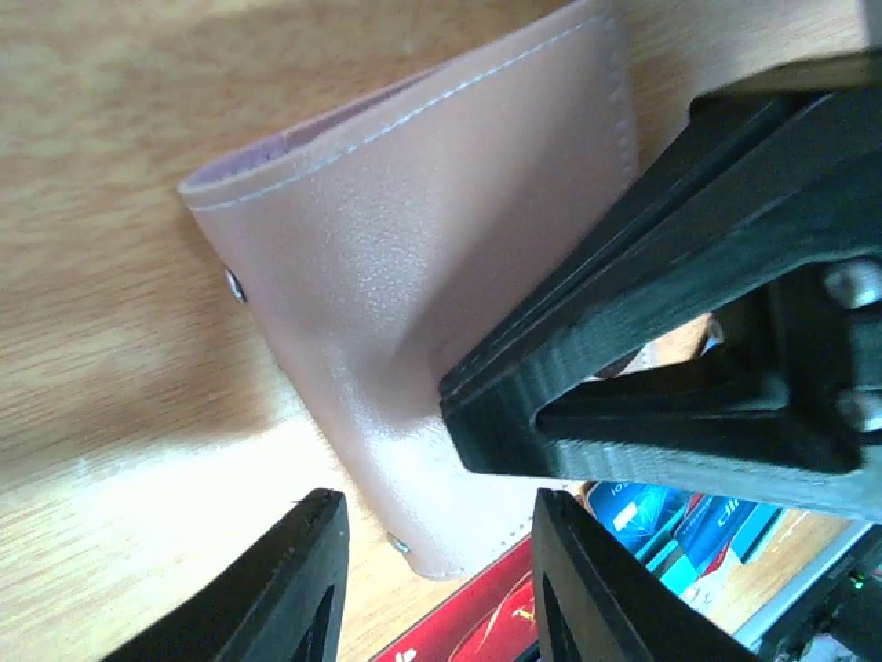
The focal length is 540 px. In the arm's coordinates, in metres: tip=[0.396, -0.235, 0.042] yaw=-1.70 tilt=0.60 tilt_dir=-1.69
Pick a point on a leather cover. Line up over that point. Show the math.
Leather cover: pixel (383, 228)
Where the gripper would land: (404, 477)
Offset right in the image ≈ -0.001 m
Offset up in the image ≈ 0.050 m
Image right, in the arm's axes = (cos(yaw), sin(yaw)) = (cos(-1.70), sin(-1.70)) = (-0.129, -0.992)
Image up, in the arm's axes = (-sin(yaw), cos(yaw)) = (0.992, -0.129)
Move = offset right × image right + offset up × image up = -0.001 × (-0.129, -0.992) + 0.050 × (0.992, -0.129) = (0.050, -0.005) m
Goal = tip + move = (0.396, -0.235) + (0.050, -0.005) = (0.446, -0.240) m
Distance to move = √(0.050² + (-0.005)²) = 0.050 m
Lined up before moving (within 0.02 m)? 0.050 ≥ 0.02, so no
